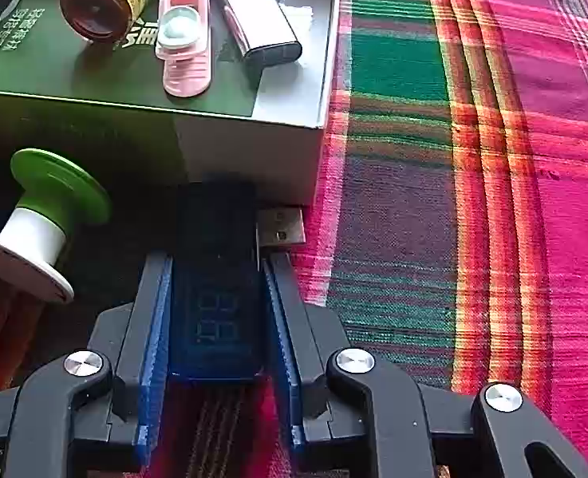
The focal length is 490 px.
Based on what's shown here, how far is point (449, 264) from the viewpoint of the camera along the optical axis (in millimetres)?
139

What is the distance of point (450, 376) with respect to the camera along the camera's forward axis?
123 mm

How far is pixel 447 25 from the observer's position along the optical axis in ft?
0.626

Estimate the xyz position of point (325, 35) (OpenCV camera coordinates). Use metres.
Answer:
(0.014, -0.079, 0.181)

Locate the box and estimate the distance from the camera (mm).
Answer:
(255, 161), 129 mm

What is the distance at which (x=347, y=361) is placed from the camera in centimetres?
8.6

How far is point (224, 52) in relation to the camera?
176mm

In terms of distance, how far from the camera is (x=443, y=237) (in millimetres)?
143

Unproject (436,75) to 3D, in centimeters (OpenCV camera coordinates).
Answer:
(5.6, -6.0, 17.6)

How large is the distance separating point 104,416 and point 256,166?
7.9 centimetres

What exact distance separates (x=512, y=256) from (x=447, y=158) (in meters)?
0.040

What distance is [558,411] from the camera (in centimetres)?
11.7

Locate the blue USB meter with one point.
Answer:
(215, 297)

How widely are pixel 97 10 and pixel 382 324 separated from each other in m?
0.152

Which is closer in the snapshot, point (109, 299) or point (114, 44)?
point (109, 299)

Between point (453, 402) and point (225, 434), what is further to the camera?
point (225, 434)

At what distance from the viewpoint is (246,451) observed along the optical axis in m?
0.113

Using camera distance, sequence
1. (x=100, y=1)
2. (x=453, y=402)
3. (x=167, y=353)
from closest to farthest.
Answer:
(x=453, y=402), (x=167, y=353), (x=100, y=1)

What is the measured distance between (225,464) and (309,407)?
4.5 centimetres
